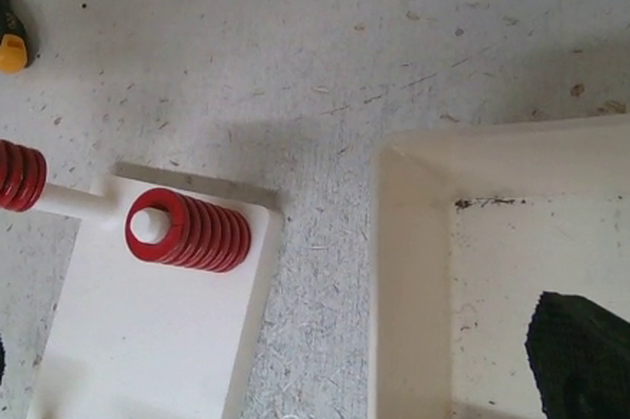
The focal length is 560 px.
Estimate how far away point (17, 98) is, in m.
0.402
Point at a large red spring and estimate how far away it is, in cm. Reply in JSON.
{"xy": [205, 238], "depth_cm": 22.9}
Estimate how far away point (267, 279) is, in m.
0.259
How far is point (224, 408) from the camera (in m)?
0.242
